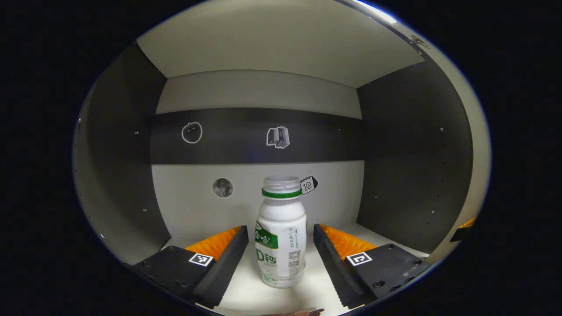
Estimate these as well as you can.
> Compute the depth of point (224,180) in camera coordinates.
Maybe 24.9 centimeters.
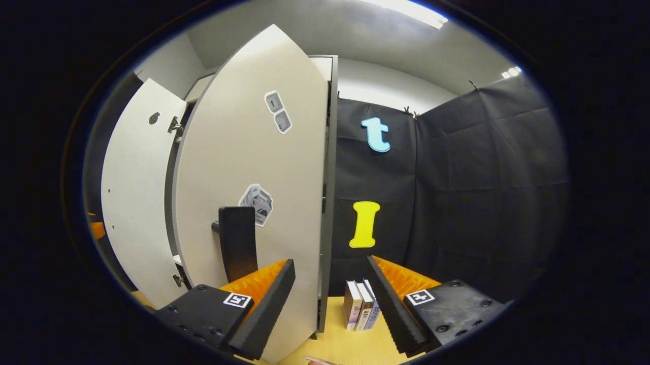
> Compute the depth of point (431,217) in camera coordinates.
Maybe 85.4 centimeters.
